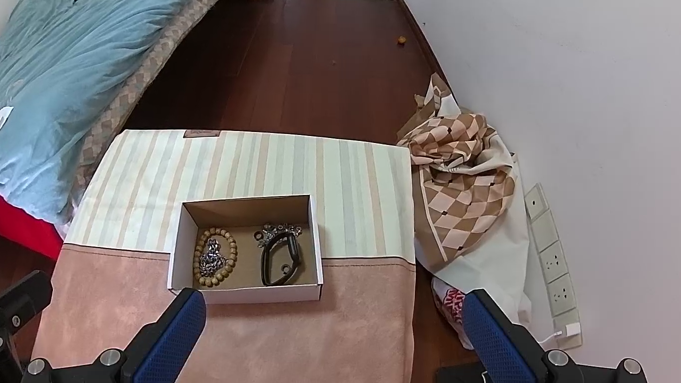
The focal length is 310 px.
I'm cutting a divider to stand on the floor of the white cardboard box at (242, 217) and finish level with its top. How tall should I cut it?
7.0 cm.
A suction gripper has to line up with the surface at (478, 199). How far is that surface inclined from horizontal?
44 degrees.
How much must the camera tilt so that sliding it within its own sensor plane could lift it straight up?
55 degrees.
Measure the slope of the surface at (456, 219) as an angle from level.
25 degrees.
